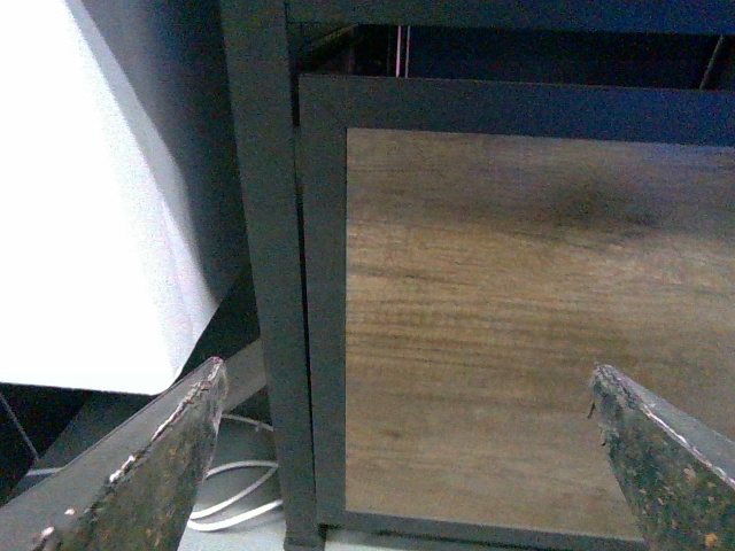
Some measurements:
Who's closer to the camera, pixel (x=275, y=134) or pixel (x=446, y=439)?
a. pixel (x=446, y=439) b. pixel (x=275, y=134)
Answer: b. pixel (x=275, y=134)
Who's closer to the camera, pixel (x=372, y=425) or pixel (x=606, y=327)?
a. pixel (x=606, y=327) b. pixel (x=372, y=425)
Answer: a. pixel (x=606, y=327)
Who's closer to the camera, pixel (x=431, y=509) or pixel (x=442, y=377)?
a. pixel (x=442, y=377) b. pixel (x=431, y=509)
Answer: a. pixel (x=442, y=377)
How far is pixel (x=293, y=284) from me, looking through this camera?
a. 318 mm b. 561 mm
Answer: a. 318 mm
